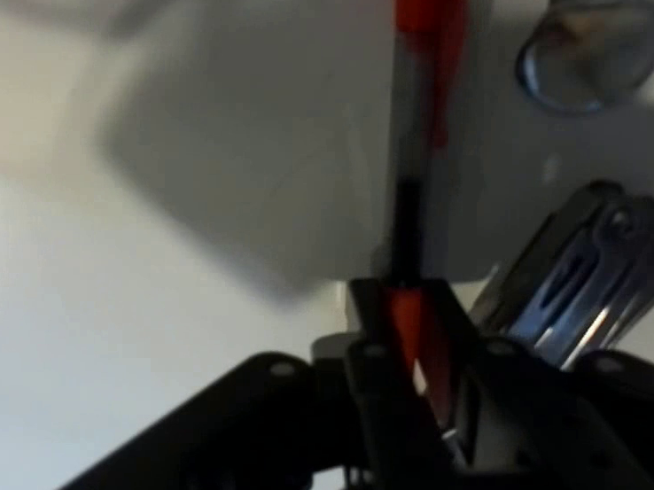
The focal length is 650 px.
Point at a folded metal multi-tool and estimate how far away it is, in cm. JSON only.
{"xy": [589, 269], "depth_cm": 15.8}
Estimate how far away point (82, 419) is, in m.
0.20
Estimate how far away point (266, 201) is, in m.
0.17
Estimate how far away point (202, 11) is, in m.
0.15
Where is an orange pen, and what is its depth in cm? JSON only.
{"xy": [411, 110], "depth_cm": 15.2}
